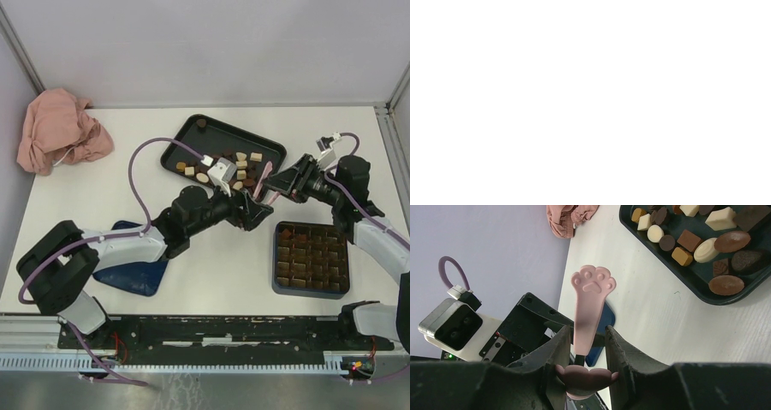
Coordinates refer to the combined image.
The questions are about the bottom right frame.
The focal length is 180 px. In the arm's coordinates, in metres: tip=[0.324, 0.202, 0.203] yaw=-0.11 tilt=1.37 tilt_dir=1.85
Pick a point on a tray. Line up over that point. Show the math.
Tray: at (699, 273)
Going straight down, the gripper lands at: (593, 329)
Offset right in the picture ≈ -0.010 m, after correcting for the viewing angle (in raw pixels, the point is right of the landing spot)
Offset up in the picture ≈ 0.093 m
Picture right, in the arm's axes = (cos(yaw), sin(yaw)) = (cos(-0.11), sin(-0.11)) = (0.994, -0.110)
Picture up, in the arm's axes = (-sin(yaw), cos(yaw)) = (0.110, 0.994)
Move = offset right · picture right + offset up · picture up = -0.010 · (0.994, -0.110) + 0.093 · (0.110, 0.994) = (0.000, 0.094) m
New position = tip + move = (0.324, 0.202) + (0.000, 0.094) = (0.324, 0.296) m
Length of the move = √(0.000² + 0.094²) = 0.094 m
Lined up before moving (within 0.02 m)? 0.094 ≥ 0.02, so no
